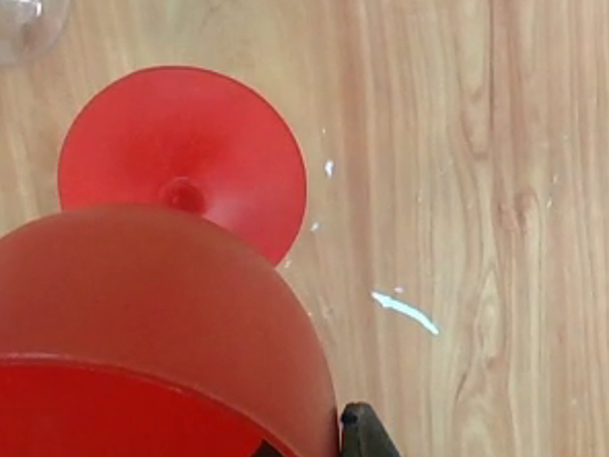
The camera is separated from the point at <330, 243> by 35.3 cm.
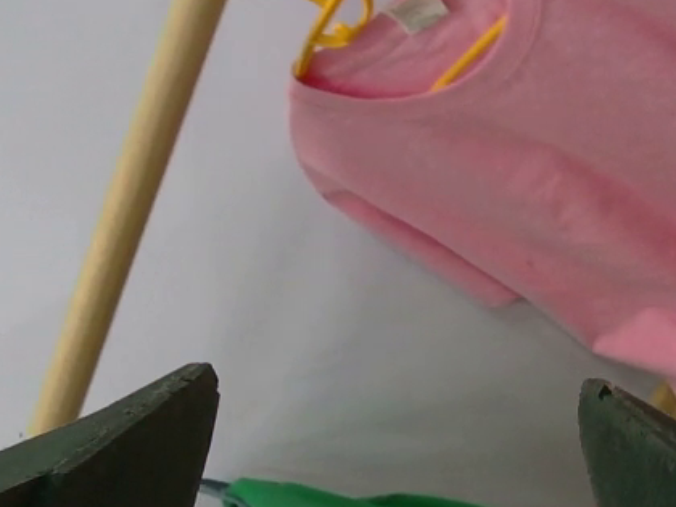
The camera is separated from the point at <428, 119> by 44.5 cm.
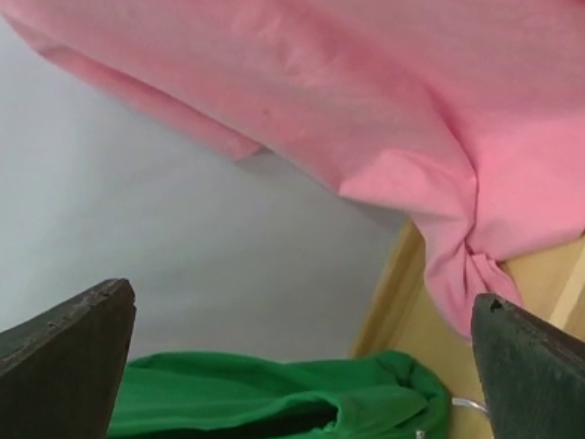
The camera is separated from the point at <539, 438> by 10.5 cm.
